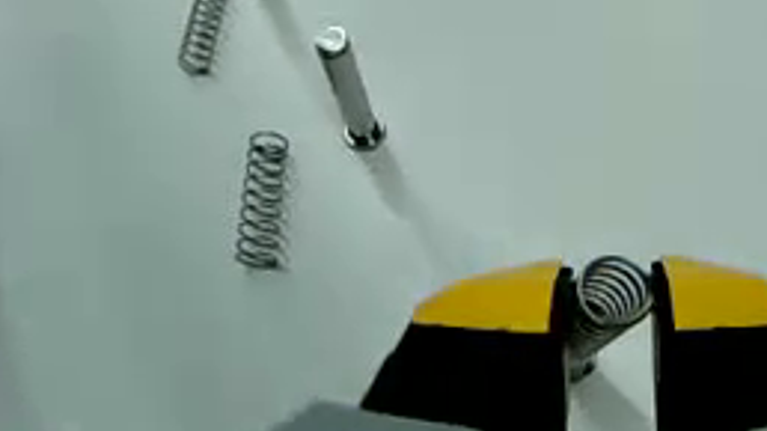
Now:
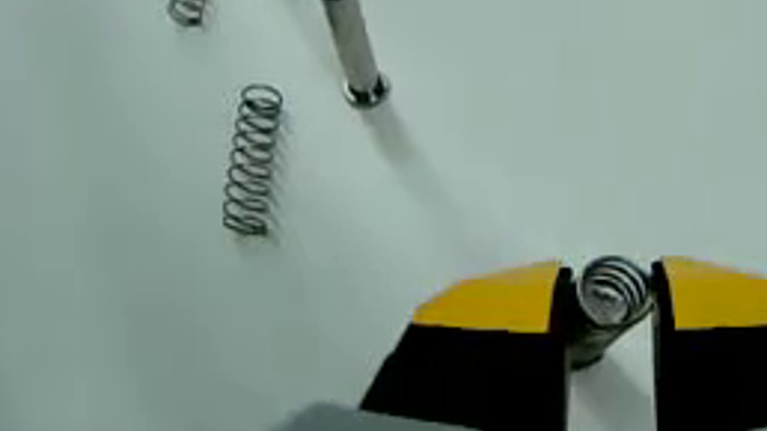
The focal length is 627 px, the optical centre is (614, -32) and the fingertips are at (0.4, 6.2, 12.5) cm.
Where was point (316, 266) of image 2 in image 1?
[323, 296]
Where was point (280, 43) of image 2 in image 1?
[284, 90]
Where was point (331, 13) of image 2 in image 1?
[329, 68]
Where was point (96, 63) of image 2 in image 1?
[111, 111]
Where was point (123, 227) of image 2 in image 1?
[142, 263]
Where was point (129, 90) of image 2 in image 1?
[144, 137]
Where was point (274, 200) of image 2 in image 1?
[284, 237]
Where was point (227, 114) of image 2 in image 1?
[237, 158]
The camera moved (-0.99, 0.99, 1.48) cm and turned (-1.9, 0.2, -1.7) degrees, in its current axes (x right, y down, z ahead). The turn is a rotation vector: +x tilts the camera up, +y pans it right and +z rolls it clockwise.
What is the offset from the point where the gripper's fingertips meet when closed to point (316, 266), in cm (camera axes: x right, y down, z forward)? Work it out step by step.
In image 1: (323, 296)
Lens distortion: too large to triangulate
Estimated depth ≈ 16.2 cm
Right of the camera ≈ -9.2 cm
Down from the camera ≈ 9.2 cm
From the fingertips = (right, down, depth) - fingertips = (-9.2, 9.2, 16.2) - (0.4, 6.2, 12.5) = (-9.6, 3.0, 3.7) cm
Between the fingers? no
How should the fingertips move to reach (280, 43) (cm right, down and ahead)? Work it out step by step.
In image 1: (284, 90)
Lens distortion: too large to triangulate
Estimated depth ≈ 21.7 cm
Right of the camera ≈ -12.9 cm
Down from the camera ≈ 2.9 cm
From the fingertips = (right, down, depth) - fingertips = (-12.9, 2.9, 21.7) - (0.4, 6.2, 12.5) = (-13.3, -3.3, 9.2) cm
Between the fingers? no
